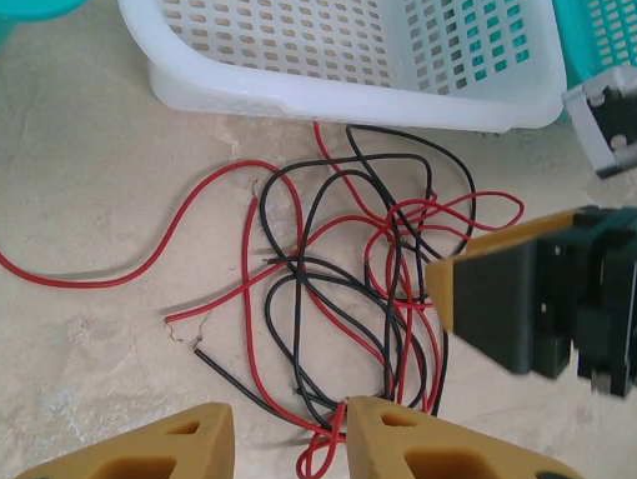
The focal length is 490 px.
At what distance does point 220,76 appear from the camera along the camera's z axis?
18.1 centimetres

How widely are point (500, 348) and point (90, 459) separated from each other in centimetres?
19.0

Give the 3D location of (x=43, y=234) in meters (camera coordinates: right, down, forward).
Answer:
(-0.137, -0.003, 0.232)

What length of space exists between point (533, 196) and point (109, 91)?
1.189 ft

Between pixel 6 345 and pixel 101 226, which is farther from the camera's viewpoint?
pixel 101 226

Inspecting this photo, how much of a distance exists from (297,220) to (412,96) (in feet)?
0.364

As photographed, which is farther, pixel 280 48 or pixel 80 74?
pixel 280 48

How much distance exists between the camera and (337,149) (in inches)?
13.40

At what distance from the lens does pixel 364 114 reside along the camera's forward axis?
0.220 metres

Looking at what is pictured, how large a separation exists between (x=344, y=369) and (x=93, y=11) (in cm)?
25.9

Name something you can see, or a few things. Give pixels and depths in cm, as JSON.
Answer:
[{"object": "table", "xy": [75, 358], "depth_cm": 23.0}]

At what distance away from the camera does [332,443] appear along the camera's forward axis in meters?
0.285

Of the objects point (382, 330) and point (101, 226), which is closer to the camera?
point (101, 226)

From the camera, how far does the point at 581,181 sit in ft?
1.616

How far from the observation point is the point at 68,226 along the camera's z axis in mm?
238

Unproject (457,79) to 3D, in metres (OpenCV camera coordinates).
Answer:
(0.095, -0.110, 0.342)

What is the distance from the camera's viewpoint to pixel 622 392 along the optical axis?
0.194 metres

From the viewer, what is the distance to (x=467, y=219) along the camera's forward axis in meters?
0.369
